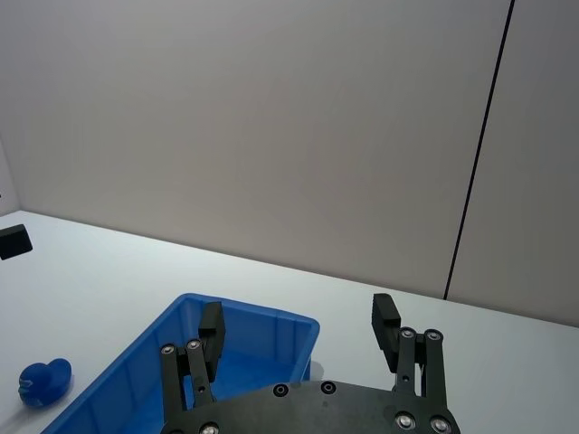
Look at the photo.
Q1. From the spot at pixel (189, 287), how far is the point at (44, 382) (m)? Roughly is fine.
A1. 0.24 m.

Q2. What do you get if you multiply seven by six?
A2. Seven multiplied by six is forty-two.

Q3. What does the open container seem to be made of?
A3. Blue plastic, it seems.

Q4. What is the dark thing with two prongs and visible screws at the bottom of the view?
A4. It is a robot gripper with its two fingers apart.

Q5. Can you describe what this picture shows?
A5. A dark robot gripper with two open fingers is held over a white surface with an open blue bin and a small rounded blue object, in front of a plain pale wall.

